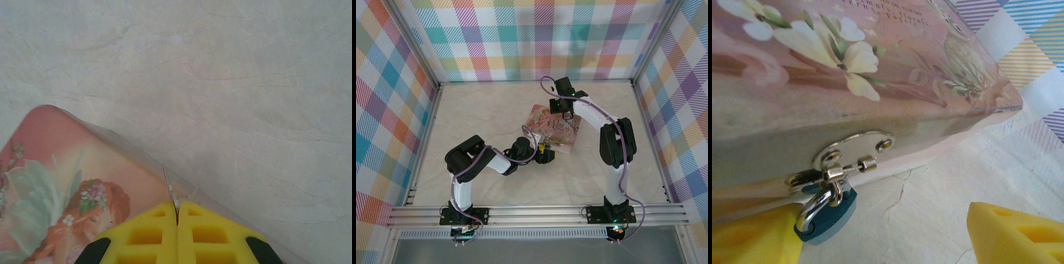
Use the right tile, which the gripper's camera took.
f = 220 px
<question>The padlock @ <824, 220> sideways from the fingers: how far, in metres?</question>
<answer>left by 0.024</answer>
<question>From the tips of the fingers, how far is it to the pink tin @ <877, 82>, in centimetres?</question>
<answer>5.6</answer>
